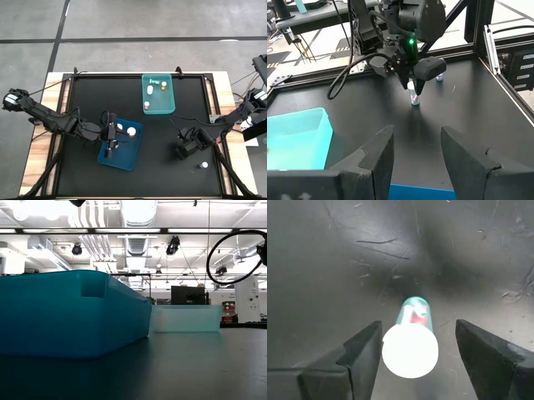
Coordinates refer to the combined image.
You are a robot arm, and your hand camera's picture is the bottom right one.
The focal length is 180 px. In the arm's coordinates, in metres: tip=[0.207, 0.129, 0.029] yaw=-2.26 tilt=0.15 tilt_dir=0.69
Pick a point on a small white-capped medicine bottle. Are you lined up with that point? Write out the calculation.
Small white-capped medicine bottle: at (410, 345)
Going straight down, the gripper lands at: (423, 329)
Error right in the image ≈ -0.005 m
Error up in the image ≈ 0.000 m
Image right, in the arm's axes = (cos(yaw), sin(yaw)) = (cos(-2.26), sin(-2.26)) = (-0.636, -0.772)
Image up, in the arm's axes = (-sin(yaw), cos(yaw)) = (0.772, -0.636)
Move = error right × image right + error up × image up = -0.005 × (-0.636, -0.772) + 0.000 × (0.772, -0.636) = (0.003, 0.004) m
Target = tip + move = (0.207, 0.129) + (0.003, 0.004) = (0.210, 0.133) m
Distance to move = √(0.003² + 0.004²) = 0.005 m
Lined up (within 0.02 m)? 0.005 < 0.02, so yes
